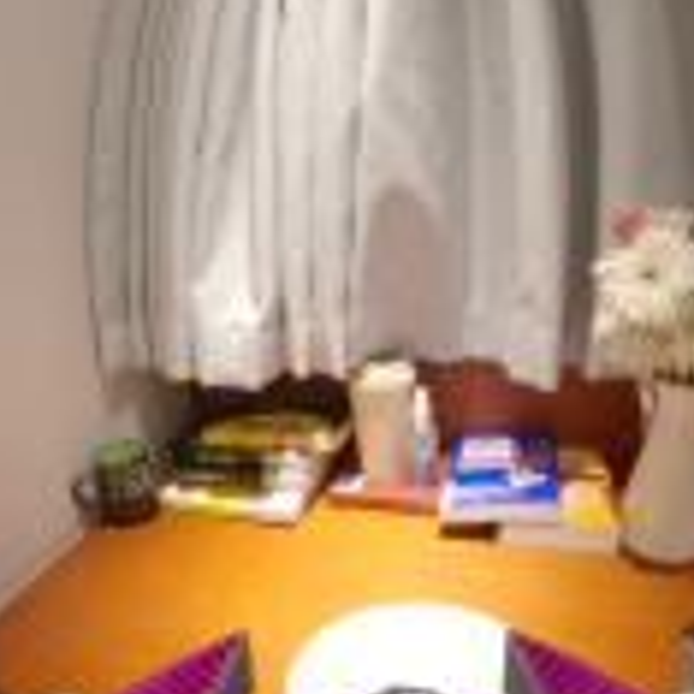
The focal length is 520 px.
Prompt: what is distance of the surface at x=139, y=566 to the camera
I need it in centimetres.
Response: 56.7 centimetres.

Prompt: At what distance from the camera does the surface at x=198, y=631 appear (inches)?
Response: 17.9 inches.

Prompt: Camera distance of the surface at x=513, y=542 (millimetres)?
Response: 565 millimetres.

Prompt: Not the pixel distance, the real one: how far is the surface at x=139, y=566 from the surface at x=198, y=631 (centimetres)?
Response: 15.6 centimetres.

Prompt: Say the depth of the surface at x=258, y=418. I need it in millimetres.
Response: 783 millimetres.

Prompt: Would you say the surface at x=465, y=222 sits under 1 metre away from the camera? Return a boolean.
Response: True

